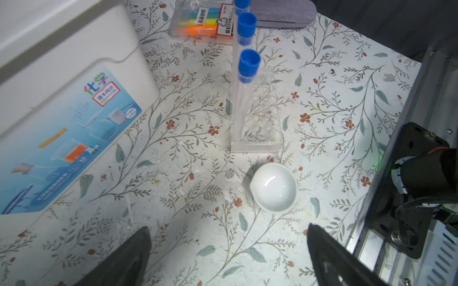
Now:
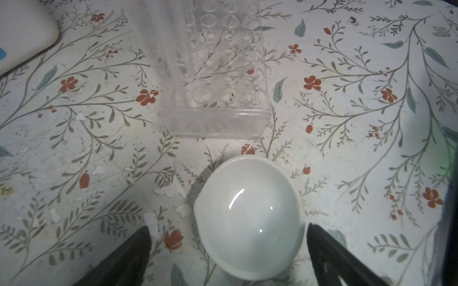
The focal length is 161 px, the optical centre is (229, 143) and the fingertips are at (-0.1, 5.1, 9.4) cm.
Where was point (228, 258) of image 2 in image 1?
[266, 207]
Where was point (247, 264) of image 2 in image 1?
[274, 209]
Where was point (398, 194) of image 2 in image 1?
[348, 180]
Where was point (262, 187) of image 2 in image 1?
[279, 177]
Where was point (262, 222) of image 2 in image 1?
[280, 192]
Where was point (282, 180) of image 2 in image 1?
[288, 174]
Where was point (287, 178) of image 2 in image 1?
[291, 173]
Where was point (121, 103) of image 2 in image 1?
[200, 134]
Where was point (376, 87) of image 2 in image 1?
[342, 119]
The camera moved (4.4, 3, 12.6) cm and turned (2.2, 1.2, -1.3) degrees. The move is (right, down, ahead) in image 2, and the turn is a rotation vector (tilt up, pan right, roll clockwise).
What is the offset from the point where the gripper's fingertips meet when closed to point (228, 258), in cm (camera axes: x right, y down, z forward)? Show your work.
Match in image 1: (266, 207)
Lens distortion: small
Corrected for the turn = (266, 207) rotated by (-2.2, -1.2, 1.3) degrees = (261, 215)
Shift in y = 215 - 258 = -43 px
Pixels from centre = 215 - 143 = 72 px
Depth = (focal length * move down - pixels from centre * move ahead) / shift = (161 * 3 - 72 * 12.6) / (-43) = (483 - 907.2) / (-43) = -424.2 / (-43) = 9.9 cm
Right of the camera: about 0.0 cm
Down from the camera: about 6.6 cm
Offset = (right, down, depth) - fingertips = (0.0, 6.6, 9.9) - (-0.1, 5.1, 9.4) = (0.1, 1.5, 0.5) cm
Would the fingertips close on that exact spot? maybe
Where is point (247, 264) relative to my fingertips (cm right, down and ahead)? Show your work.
Match in image 1: (274, 209)
Lens distortion: small
Corrected for the turn = (274, 209) rotated by (-2.2, -1.2, 1.3) degrees = (270, 217)
Shift in y = 217 - 264 = -47 px
Pixels from centre = 217 - 143 = 74 px
Depth = (focal length * move down - pixels from centre * move ahead) / shift = (161 * 3 - 74 * 12.6) / (-47) = (483 - 932.4) / (-47) = -449.4 / (-47) = 9.6 cm
Right of the camera: about 1.1 cm
Down from the camera: about 6.7 cm
Offset = (right, down, depth) - fingertips = (1.1, 6.7, 9.6) - (-0.1, 5.1, 9.4) = (1.2, 1.6, 0.2) cm
Would the fingertips close on that exact spot? maybe
